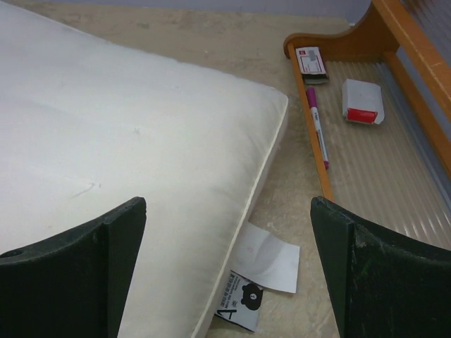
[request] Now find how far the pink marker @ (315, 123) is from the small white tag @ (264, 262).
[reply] around 19.9 centimetres
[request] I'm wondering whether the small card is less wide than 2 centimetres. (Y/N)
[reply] N
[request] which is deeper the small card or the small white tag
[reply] the small card
